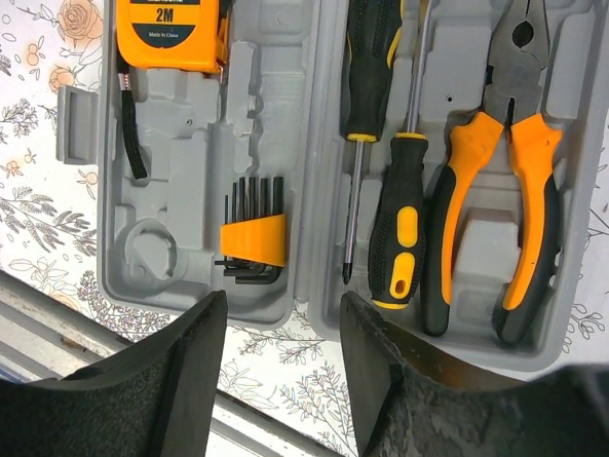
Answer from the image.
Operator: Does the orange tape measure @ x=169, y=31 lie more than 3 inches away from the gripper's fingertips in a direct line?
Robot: Yes
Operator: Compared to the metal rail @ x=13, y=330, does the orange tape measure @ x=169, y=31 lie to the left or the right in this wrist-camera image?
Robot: right
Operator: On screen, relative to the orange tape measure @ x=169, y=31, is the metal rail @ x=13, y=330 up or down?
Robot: down
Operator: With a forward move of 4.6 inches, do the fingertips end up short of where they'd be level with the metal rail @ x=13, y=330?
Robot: No
